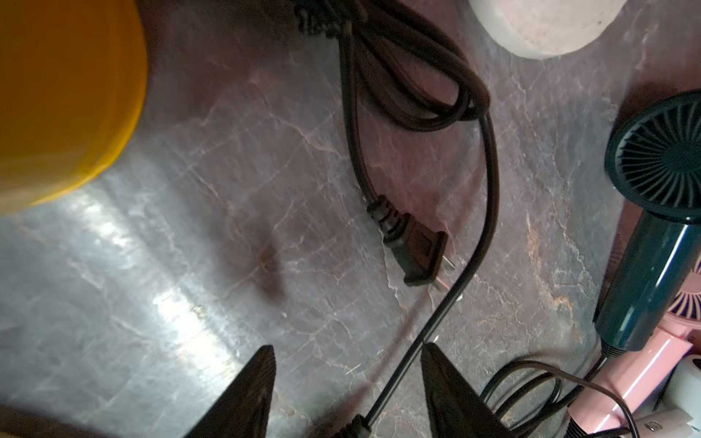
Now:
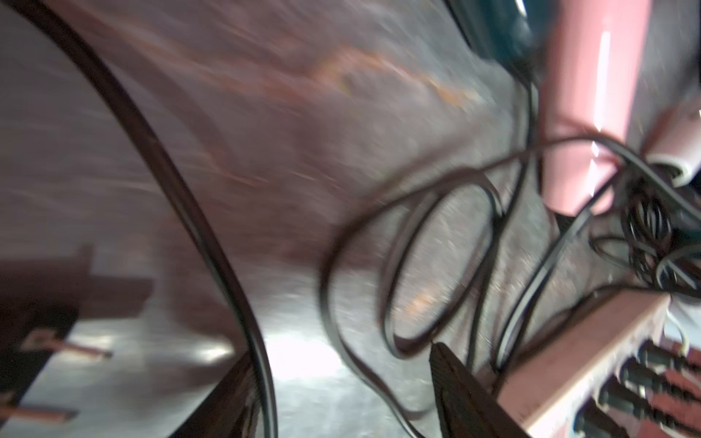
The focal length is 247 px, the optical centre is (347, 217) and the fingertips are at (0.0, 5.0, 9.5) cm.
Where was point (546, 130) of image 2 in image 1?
[594, 379]
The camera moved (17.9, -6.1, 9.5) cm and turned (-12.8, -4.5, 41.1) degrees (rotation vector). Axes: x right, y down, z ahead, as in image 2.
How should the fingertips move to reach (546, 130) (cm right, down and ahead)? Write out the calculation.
In image 1: (594, 379)
Lens distortion: small
Corrected for the turn = (594, 379) rotated by (12.8, 4.5, -41.1) degrees = (657, 114)
Shift in x = 657 - 546 = 111 px
Pixels from centre = 657 - 347 = 310 px
Depth = (focal length * move right - pixels from centre * move ahead) / shift = (247 * 17.9 - 310 * 9.5) / 111 = (4421.3 - 2945) / 111 = 1476.3 / 111 = 13.3 cm
Right of the camera: about 10.7 cm
Down from the camera: about -4.4 cm
From the fingertips = (right, down, depth) - fingertips = (10.7, -4.4, 13.3) - (0.0, 5.0, 9.5) = (10.7, -9.4, 3.8) cm
Between the fingers? no
